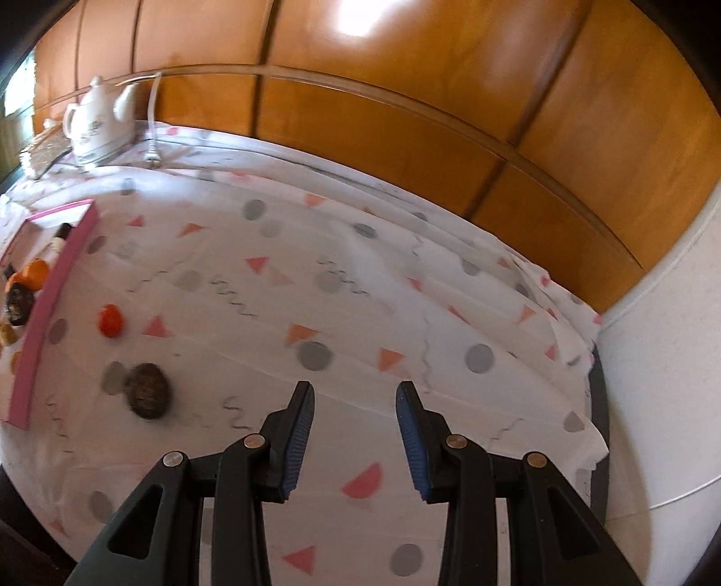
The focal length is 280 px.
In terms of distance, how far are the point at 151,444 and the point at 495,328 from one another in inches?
14.48

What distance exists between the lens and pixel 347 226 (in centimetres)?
31.1

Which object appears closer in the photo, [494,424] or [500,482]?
[500,482]

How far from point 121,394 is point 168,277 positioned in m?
0.12

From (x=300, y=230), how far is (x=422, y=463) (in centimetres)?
28.9

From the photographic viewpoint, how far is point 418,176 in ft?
1.20

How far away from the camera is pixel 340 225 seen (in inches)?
12.22

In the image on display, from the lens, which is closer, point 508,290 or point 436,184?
point 508,290

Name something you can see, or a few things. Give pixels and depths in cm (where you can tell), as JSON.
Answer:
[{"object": "white wall", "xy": [666, 360]}, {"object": "small red fruit", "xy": [111, 320]}, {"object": "dark round fruit", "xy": [149, 391], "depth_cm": 15.6}, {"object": "white patterned cloth", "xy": [360, 293], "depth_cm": 28.6}]

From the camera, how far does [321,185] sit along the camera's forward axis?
0.35 meters

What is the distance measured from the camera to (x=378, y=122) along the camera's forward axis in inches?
12.56

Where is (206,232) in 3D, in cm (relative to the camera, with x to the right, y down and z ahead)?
(-17.0, -9.4, 27.6)

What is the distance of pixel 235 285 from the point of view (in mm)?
251

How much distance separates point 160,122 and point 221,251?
0.42 m

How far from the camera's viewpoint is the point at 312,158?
37.1cm

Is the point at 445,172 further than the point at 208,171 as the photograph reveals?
Yes

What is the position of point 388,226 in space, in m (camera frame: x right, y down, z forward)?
(0.040, -0.104, 0.312)

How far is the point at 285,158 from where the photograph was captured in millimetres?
366
